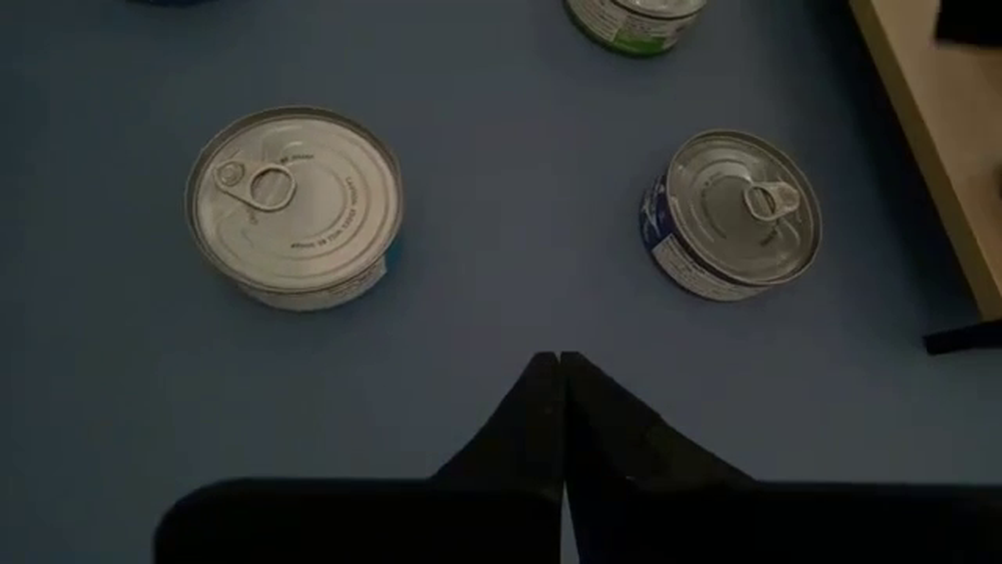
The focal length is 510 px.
Q1. Moving the blue-labelled tin at (728,209) away from the photo's centre by pulling: which side is the puller on, right or left?
A1. right

Q2. Where would you grab the blue-labelled tin at (728,209), its left or right side, to pull it out toward the nearest side edge of the image?
A2. right

